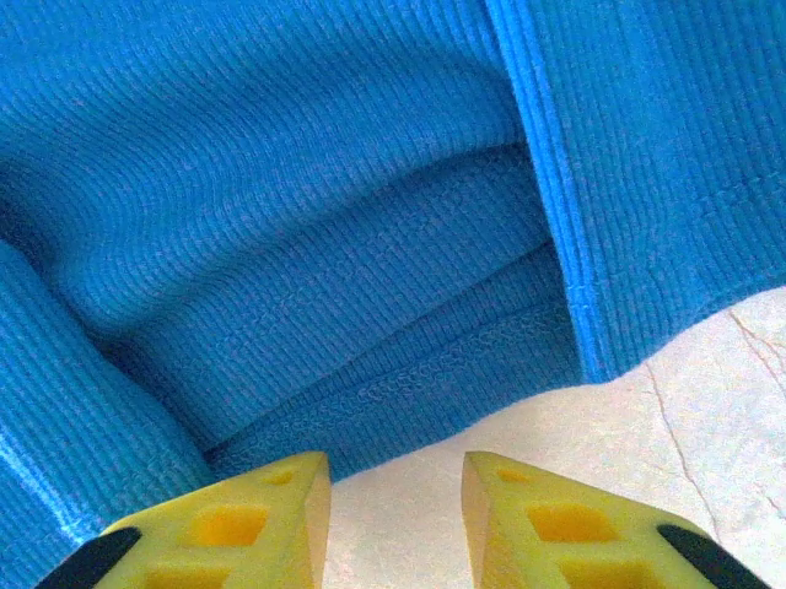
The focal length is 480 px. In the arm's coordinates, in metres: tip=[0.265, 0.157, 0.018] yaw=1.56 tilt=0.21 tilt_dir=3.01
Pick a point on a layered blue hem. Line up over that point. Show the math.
Layered blue hem: pixel (405, 368)
Spot straight below the gripper: (393, 458)
Gap right in the image: about 0.003 m
Gap up in the image: about 0.020 m
Image right, in the arm's axes = (cos(yaw), sin(yaw)) = (cos(1.56), sin(1.56)) = (0.011, 1.000)
Image up, in the arm's axes = (-sin(yaw), cos(yaw)) = (-1.000, 0.011)
Move = gap right * image right + gap up * image up = 0.003 * (0.011, 1.000) + 0.020 * (-1.000, 0.011) = (-0.020, 0.003) m
Target = tip + move = (0.265, 0.157) + (-0.020, 0.003) = (0.245, 0.160) m
Length of the move = sqrt((-0.020)^2 + 0.003^2) = 0.02022 m
Lined up before moving (within 0.02 m)? 0.02022 >= 0.02, so no
